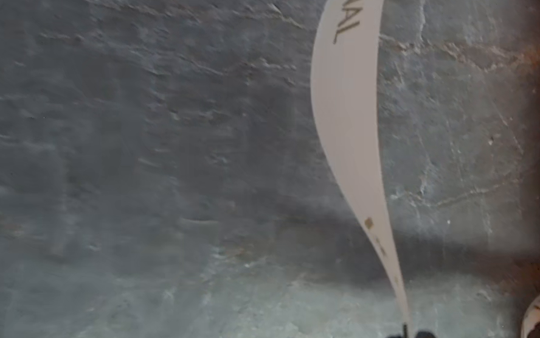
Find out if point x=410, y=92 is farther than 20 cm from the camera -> no
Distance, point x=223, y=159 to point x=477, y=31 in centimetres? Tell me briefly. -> Around 12 cm.
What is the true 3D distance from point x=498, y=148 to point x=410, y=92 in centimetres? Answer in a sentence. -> It's about 5 cm.
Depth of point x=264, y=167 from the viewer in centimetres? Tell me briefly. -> Roughly 16 cm from the viewpoint.
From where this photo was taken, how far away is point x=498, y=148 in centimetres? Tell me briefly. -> Estimated at 17 cm.
